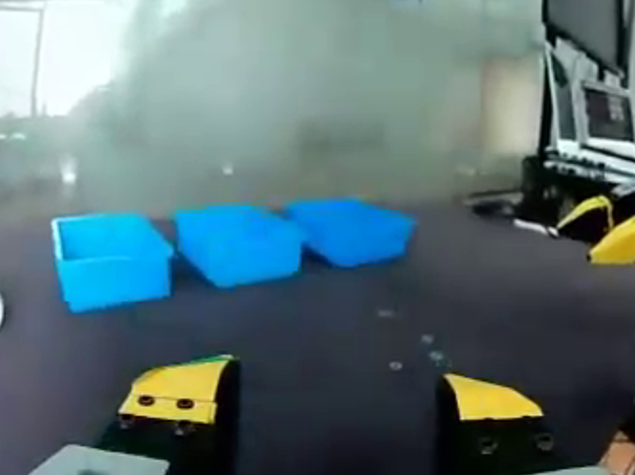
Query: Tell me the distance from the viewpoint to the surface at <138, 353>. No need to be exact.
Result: Looks like 29 centimetres.
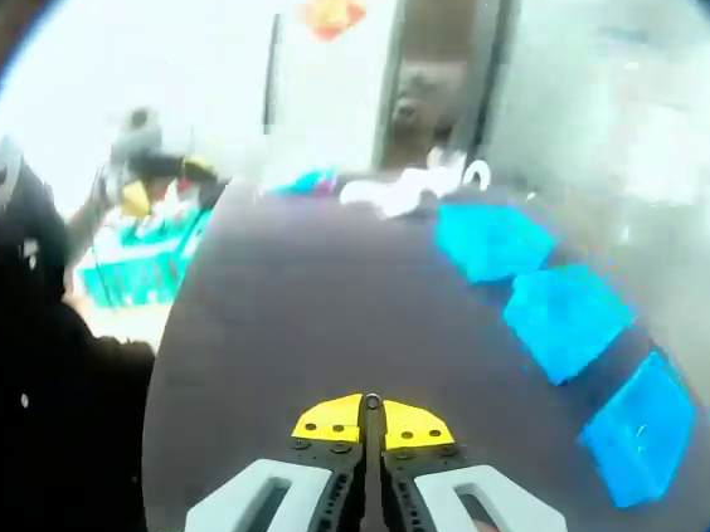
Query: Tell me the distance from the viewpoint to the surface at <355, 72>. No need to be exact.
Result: Looks like 128 centimetres.
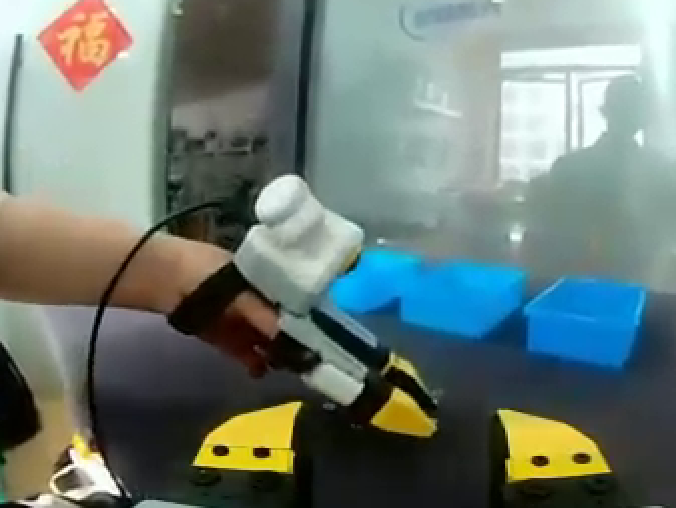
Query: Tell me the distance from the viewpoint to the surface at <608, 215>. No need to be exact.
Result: Looks like 62 centimetres.
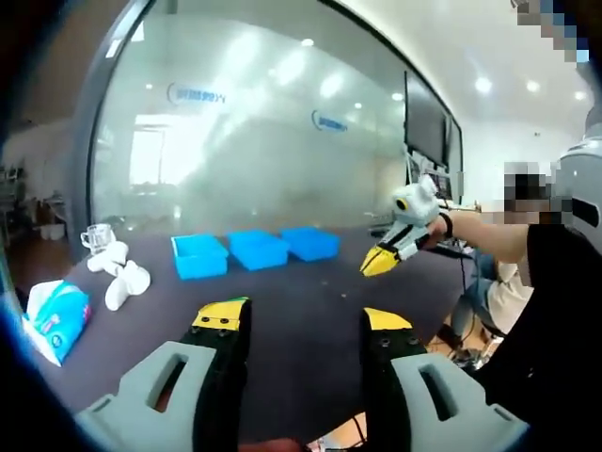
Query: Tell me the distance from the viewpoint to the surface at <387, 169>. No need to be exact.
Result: Looks like 127 centimetres.
